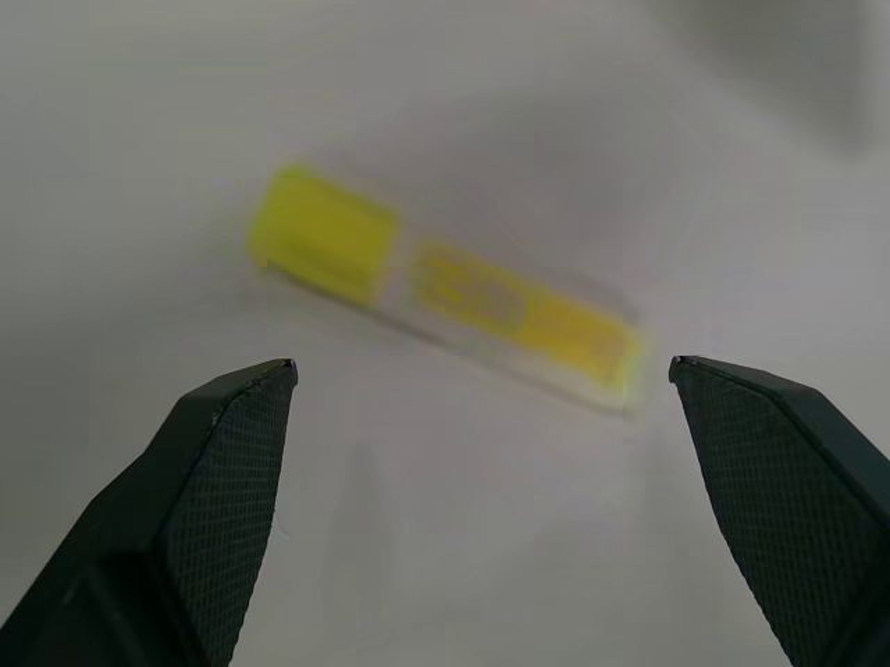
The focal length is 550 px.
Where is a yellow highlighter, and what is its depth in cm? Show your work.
Pixel: (344, 243)
Edges: (261, 207), (637, 374)
Span in the image = √((637 - 261)² + (374 - 207)²) = 411 px
Physical span ≈ 11.7 cm
Distance = focal length × physical span / span in the image = 550 × 11.7 / 411 = 15.7 cm
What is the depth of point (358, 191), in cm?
15.4
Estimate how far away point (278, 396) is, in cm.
9.3
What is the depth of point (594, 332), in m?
0.163
